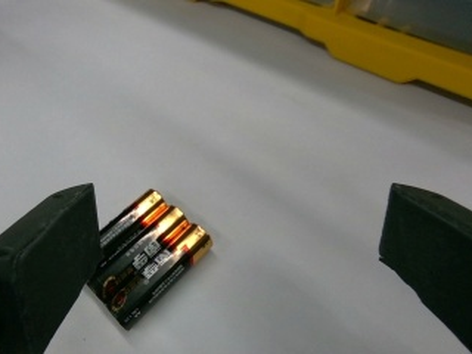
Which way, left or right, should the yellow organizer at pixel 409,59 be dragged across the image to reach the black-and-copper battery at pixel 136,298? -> Left.
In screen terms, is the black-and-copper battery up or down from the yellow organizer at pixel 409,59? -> Down.
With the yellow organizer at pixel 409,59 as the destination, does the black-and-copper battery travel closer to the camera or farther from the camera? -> Farther.
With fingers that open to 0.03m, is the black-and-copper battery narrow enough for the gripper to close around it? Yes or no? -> Yes.
